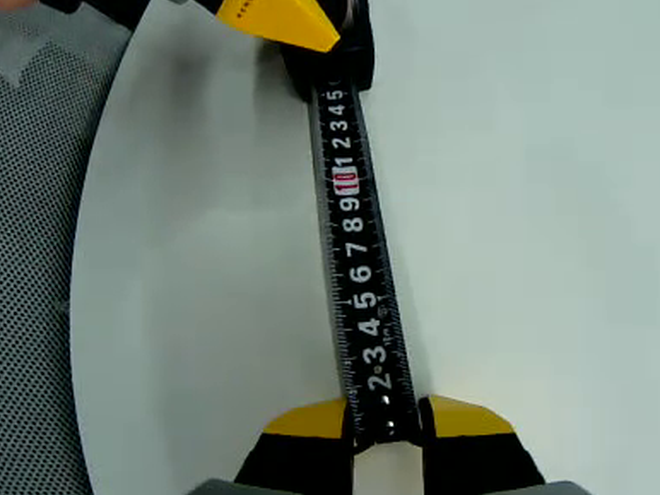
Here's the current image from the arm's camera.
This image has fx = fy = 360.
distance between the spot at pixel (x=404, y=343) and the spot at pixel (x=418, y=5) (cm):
20.5
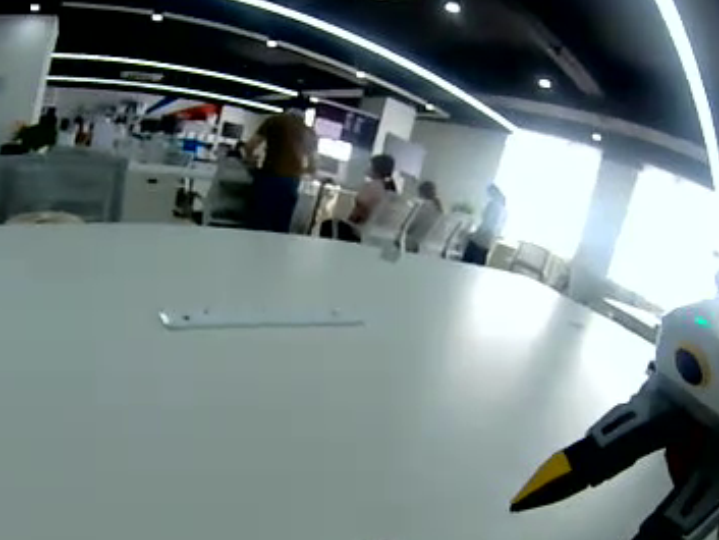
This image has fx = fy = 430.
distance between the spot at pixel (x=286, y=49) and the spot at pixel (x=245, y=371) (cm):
618.9
